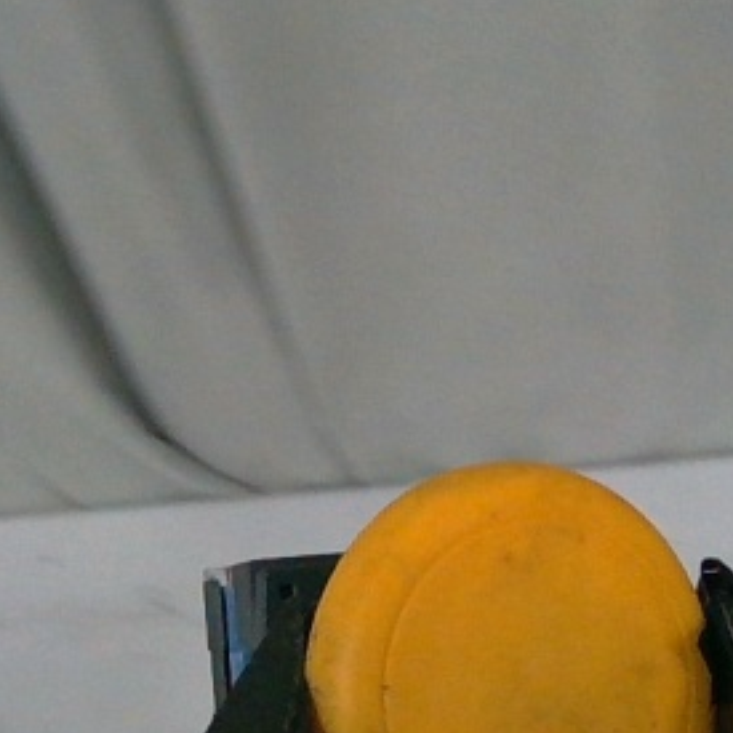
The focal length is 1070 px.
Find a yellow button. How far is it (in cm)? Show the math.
Location: (505, 667)
Opposite edges: (316, 713), (706, 676)
Size in pixels = √((706 − 316)² + (713 − 676)²) = 392 px
Actual size ≈ 3.3 cm
Distance = focal length × actual size ÷ size in pixels = 1070 × 3.3 ÷ 392 = 9.0 cm
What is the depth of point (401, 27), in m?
0.285
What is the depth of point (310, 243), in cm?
34.8
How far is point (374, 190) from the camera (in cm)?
32.7
